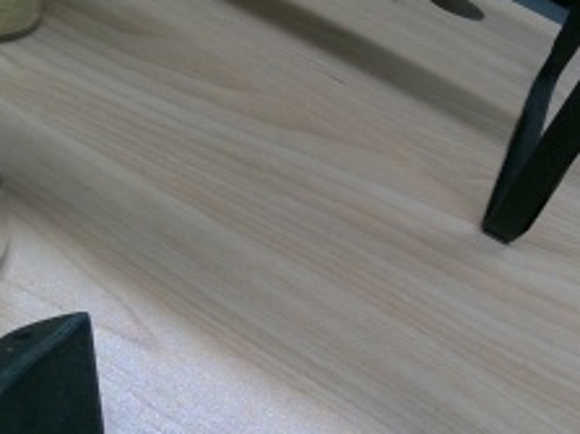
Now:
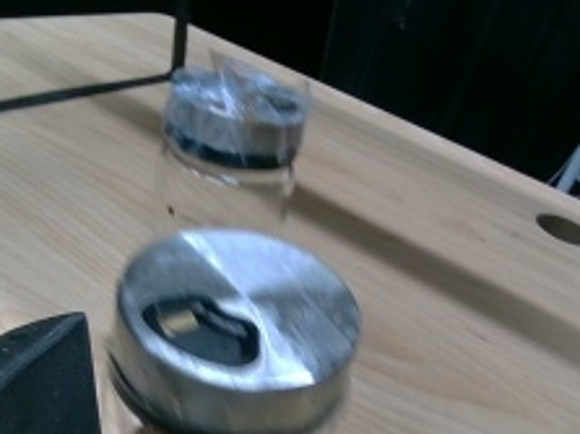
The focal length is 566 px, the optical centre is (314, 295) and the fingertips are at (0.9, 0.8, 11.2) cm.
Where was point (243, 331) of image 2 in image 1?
out of view
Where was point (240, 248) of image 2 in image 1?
out of view
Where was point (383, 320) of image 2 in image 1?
[212, 51]
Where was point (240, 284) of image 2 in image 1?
out of view
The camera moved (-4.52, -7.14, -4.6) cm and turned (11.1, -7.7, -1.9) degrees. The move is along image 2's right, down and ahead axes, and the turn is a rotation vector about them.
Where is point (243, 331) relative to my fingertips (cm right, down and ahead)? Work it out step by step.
In image 1: out of view, so can't triangulate
Depth ≈ 11.8 cm
Right of the camera = (x - centre x) · depth / focal length = (243 - 314) · 11.8 / 566 = -1.5 cm
Down from the camera = (y - centre y) · depth / focal length = (331 - 295) · 11.8 / 566 = 0.8 cm
Offset = (right, down, depth) - fingertips = (-1.5, 0.8, 11.8) - (0.9, 0.8, 11.2) = (-2.4, 0.0, 0.6) cm
Between the fingers? maybe
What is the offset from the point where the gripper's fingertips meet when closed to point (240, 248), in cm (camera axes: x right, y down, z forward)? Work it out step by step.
In image 1: out of view, so can't triangulate
Depth ≈ 13.8 cm
Right of the camera = (x - centre x) · depth / focal length = (240 - 314) · 13.8 / 566 = -1.8 cm
Down from the camera = (y - centre y) · depth / focal length = (248 - 295) · 13.8 / 566 = -1.1 cm
Offset = (right, down, depth) - fingertips = (-1.8, -1.1, 13.8) - (0.9, 0.8, 11.2) = (-2.7, -1.9, 2.6) cm
Between the fingers? no
